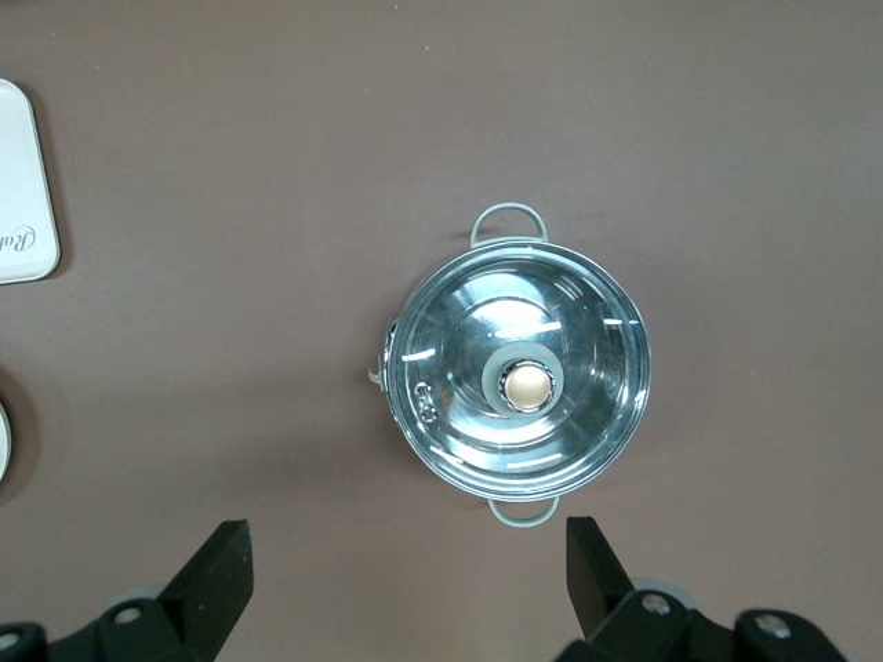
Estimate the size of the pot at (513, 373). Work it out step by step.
Actual span: about 24.5 cm
Opposite edges: (431, 468), (605, 272)
Span in the image = sqrt((605 - 431)^2 + (468 - 272)^2) = 262 px
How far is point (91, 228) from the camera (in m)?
0.602
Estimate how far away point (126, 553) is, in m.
0.636
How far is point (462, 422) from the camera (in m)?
0.554
